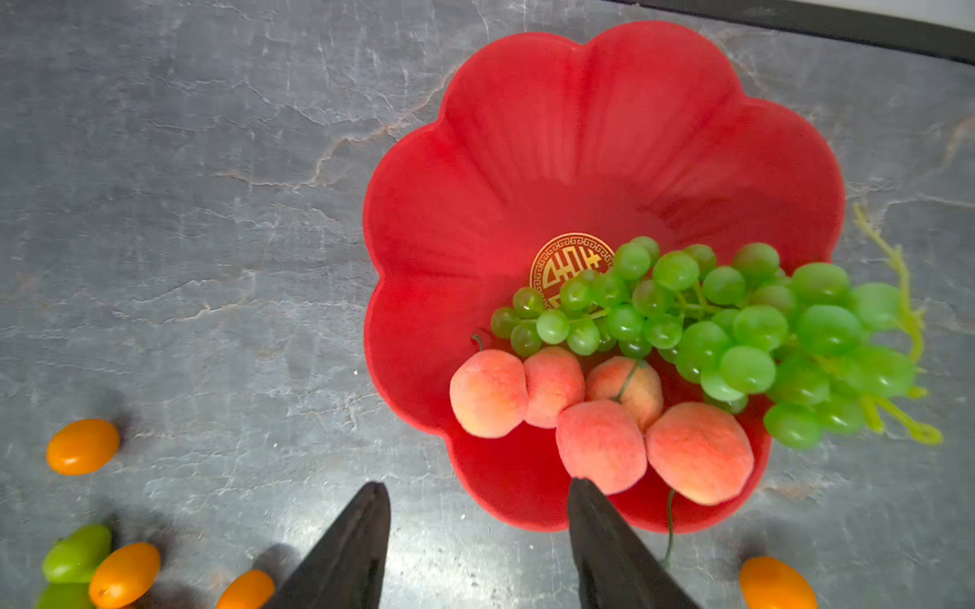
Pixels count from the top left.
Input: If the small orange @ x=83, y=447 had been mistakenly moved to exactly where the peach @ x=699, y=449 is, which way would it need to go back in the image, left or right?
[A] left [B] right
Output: [A] left
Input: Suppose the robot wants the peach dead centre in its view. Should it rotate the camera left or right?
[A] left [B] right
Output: [B] right
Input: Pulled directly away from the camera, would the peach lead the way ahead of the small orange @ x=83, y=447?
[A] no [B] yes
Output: [A] no
